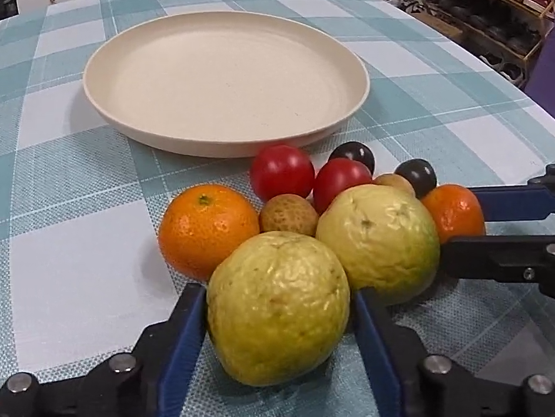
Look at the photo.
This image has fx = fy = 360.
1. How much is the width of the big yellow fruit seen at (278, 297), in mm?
Approx. 47 mm.
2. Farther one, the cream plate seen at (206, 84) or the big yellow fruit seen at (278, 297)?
The cream plate.
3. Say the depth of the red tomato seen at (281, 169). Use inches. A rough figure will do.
Approx. 7 in.
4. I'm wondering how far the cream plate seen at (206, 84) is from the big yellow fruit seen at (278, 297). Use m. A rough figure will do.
Approx. 0.23 m.
